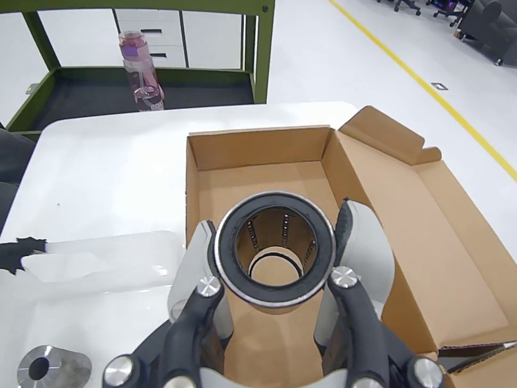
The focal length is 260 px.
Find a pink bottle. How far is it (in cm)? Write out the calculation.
Location: (148, 94)
Edges: (127, 76), (154, 67)
Size in the image = √((154 - 127)² + (76 - 67)²) = 28 px
Real size ≈ 7.4 cm
Distance = focal length · real size / size in the image = 260 · 7.4 / 28 = 68.7 cm
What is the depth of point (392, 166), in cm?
42.3
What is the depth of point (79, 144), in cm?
41.6
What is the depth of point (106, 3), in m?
0.42
